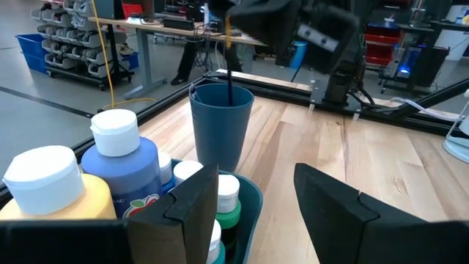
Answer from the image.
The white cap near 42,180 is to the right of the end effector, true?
no
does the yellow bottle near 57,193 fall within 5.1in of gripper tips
yes
